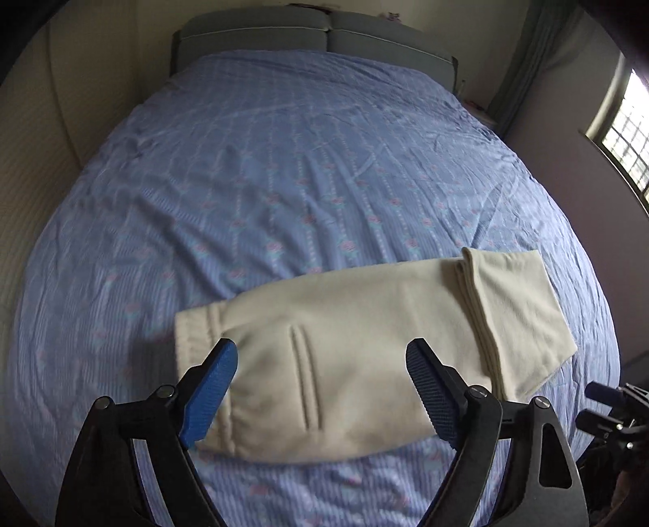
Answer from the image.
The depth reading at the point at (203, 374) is 0.080 meters.
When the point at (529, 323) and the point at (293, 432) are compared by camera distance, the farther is the point at (529, 323).
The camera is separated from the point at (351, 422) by 0.201 meters.
